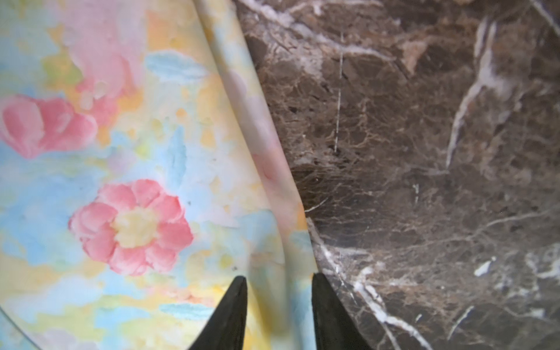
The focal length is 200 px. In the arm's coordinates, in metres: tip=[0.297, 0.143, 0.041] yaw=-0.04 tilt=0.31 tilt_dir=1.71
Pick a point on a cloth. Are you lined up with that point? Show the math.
Cloth: pixel (150, 202)
Going straight down, the gripper lands at: (280, 251)
Error right in the image: about -0.065 m
Error up in the image: about 0.035 m
Image right, in the arm's axes = (cos(yaw), sin(yaw)) = (cos(-0.04), sin(-0.04)) = (0.999, -0.040)
Image up, in the arm's axes = (-sin(yaw), cos(yaw)) = (0.040, 0.999)
Move = error right * image right + error up * image up = -0.065 * (0.999, -0.040) + 0.035 * (0.040, 0.999) = (-0.064, 0.038) m
New position = tip + move = (0.297, 0.143) + (-0.064, 0.038) = (0.233, 0.181) m
Length of the move = sqrt((-0.064)^2 + 0.038^2) = 0.074 m
Lined up (within 0.02 m)? 0.074 >= 0.02, so no
